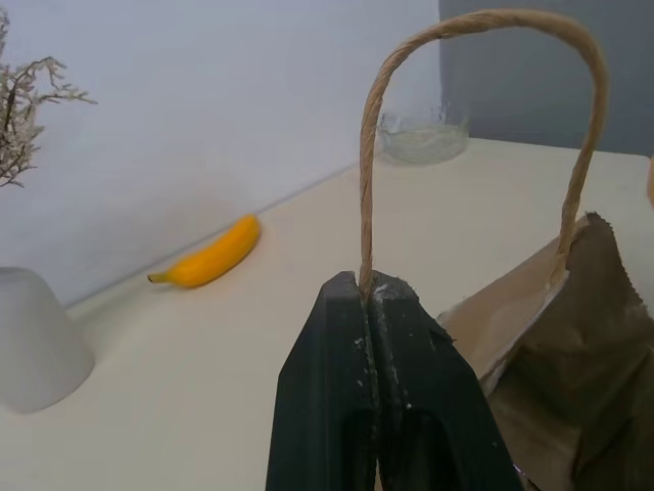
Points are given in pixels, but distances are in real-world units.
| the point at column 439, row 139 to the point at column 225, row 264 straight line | 42.2 cm |
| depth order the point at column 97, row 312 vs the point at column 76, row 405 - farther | The point at column 97, row 312 |
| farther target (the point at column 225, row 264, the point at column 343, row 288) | The point at column 225, row 264 |
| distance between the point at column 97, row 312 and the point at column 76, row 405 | 15.2 cm |
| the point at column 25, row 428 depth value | 35.8 cm |
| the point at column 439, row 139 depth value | 69.0 cm |
